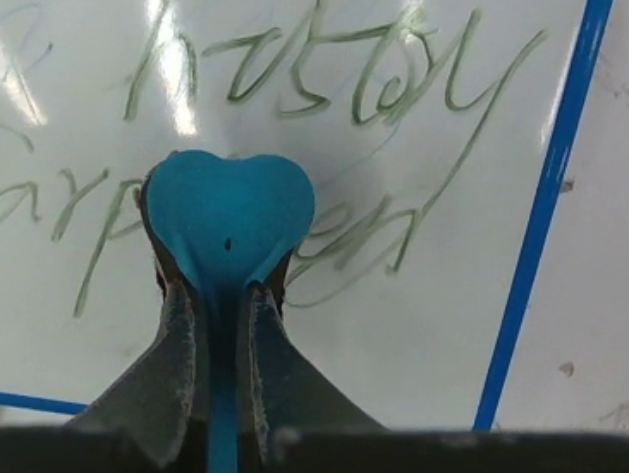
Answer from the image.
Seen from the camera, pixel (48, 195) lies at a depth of 8 inches.
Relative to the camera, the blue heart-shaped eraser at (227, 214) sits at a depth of 5 inches.
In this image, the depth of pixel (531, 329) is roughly 11 inches.
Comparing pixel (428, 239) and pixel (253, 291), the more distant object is pixel (428, 239).
